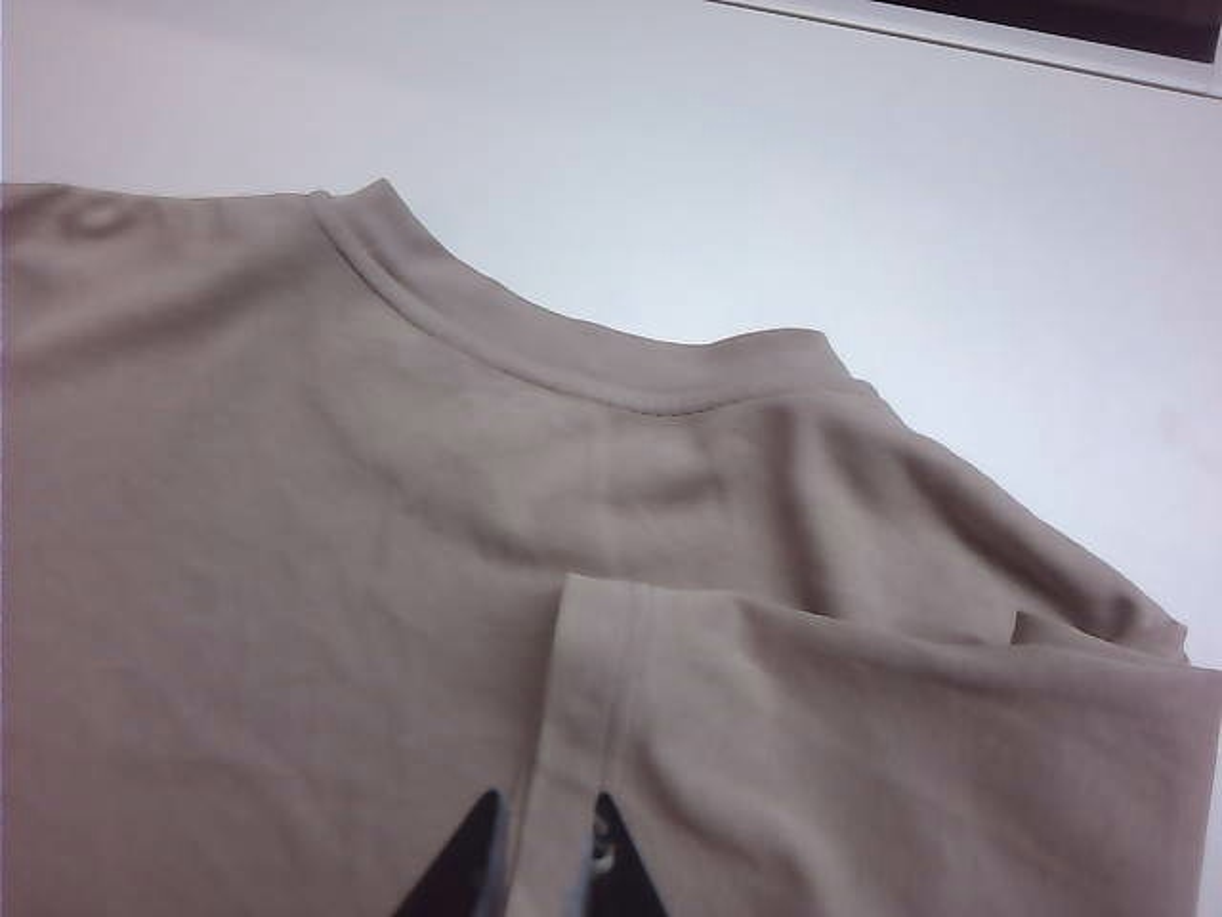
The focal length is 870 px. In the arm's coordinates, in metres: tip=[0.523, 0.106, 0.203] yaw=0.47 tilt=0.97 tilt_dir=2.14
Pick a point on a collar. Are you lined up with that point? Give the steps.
Collar: at (575, 356)
Where the gripper would land if lowered vertically: (670, 820)
Offset right in the image ≈ -0.031 m
Offset up in the image ≈ 0.142 m
Image right, in the arm's axes = (cos(yaw), sin(yaw)) = (cos(0.47), sin(0.47)) = (0.892, 0.453)
Image up, in the arm's axes = (-sin(yaw), cos(yaw)) = (-0.453, 0.892)
Move = offset right × image right + offset up × image up = -0.031 × (0.892, 0.453) + 0.142 × (-0.453, 0.892) = (-0.092, 0.113) m
New position = tip + move = (0.523, 0.106) + (-0.092, 0.113) = (0.431, 0.219) m
Distance to move = √((-0.092)² + 0.113²) = 0.146 m
Lined up (within 0.02 m)? 0.146 ≥ 0.02, so no
